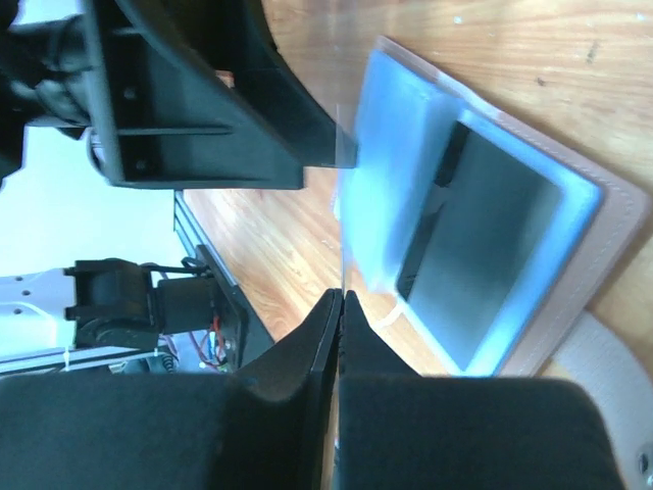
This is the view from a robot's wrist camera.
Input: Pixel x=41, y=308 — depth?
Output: Roughly 0.409 m
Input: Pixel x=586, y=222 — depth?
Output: Roughly 0.125 m
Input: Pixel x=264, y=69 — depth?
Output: Roughly 0.238 m
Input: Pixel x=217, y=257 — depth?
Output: Roughly 0.548 m
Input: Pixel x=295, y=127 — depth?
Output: Roughly 0.240 m
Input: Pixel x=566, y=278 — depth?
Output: Roughly 0.134 m
